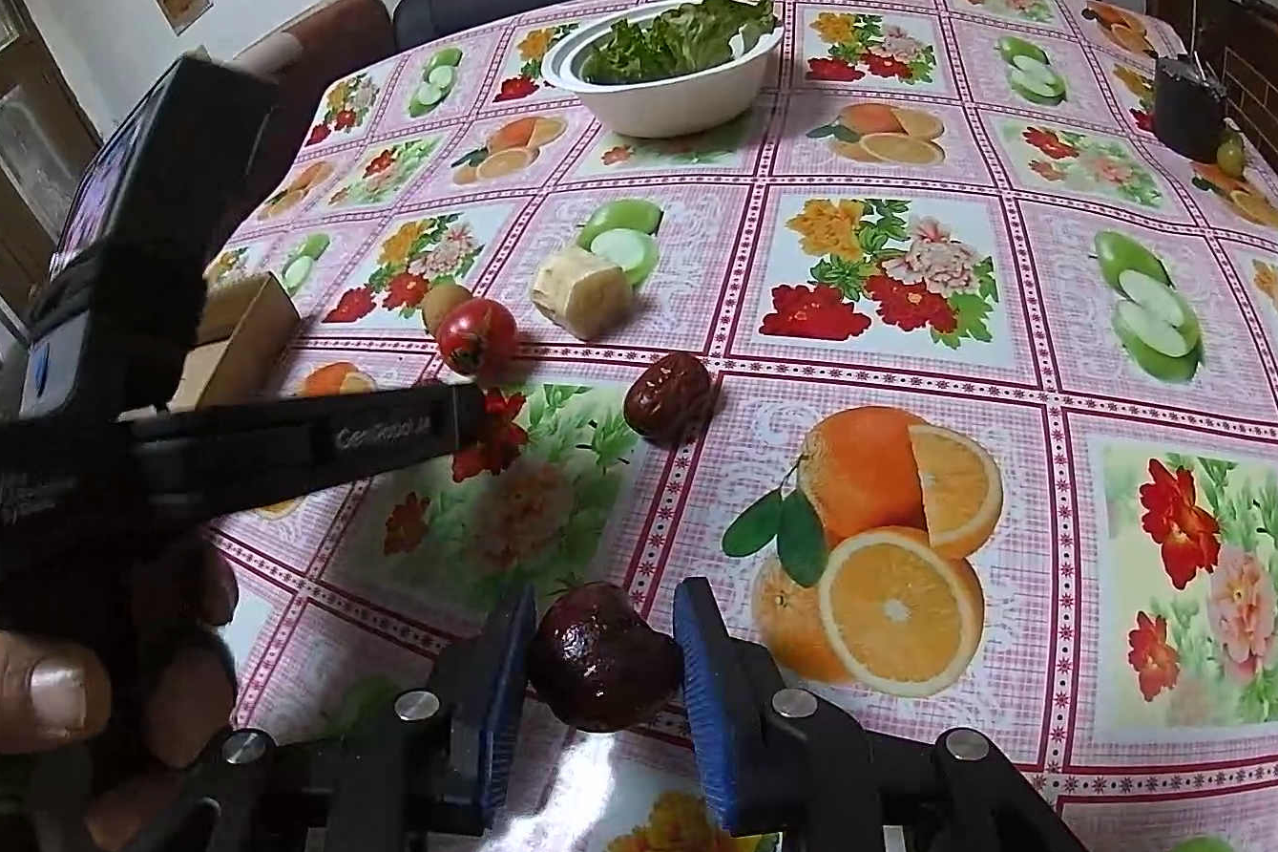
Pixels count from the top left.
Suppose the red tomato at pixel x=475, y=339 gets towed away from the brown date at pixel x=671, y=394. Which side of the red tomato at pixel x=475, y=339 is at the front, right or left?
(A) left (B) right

(A) left

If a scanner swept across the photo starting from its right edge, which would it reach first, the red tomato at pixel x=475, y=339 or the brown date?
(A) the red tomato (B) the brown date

(B) the brown date

